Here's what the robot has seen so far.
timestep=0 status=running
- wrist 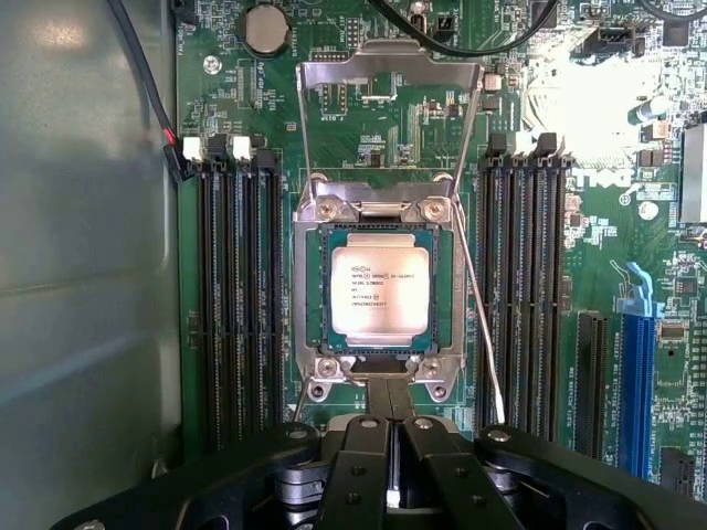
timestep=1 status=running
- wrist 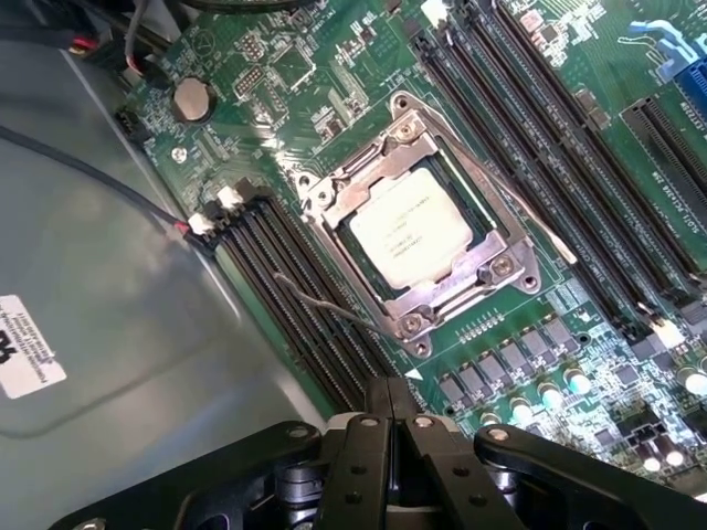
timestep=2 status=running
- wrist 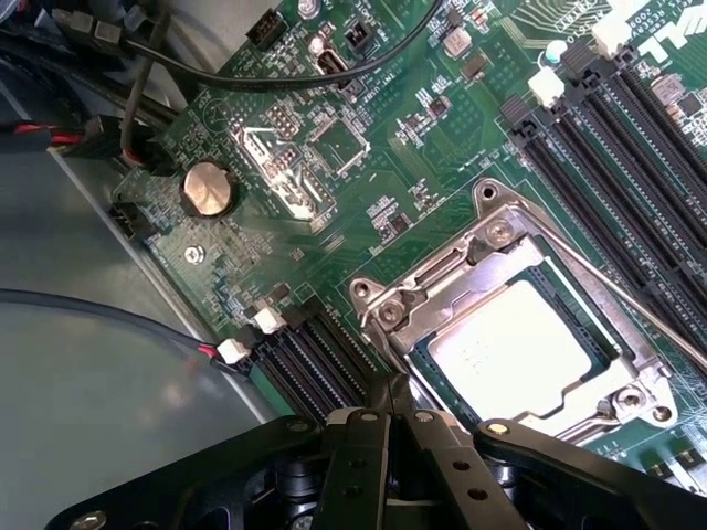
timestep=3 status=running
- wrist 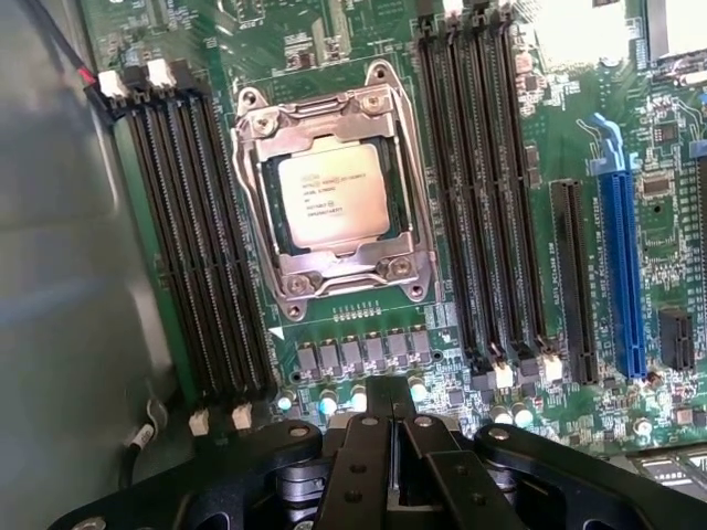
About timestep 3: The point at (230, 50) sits 18.1 cm from the camera.
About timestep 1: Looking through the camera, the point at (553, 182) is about 17.2 cm away.
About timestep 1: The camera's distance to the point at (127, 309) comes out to 16.2 cm.
